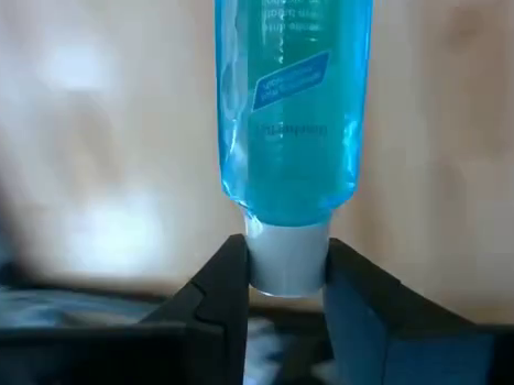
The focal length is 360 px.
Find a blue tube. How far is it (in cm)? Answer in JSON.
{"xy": [293, 110], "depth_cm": 7.8}
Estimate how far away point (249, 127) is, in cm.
8.2
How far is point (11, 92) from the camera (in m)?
0.331
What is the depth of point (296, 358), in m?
0.243
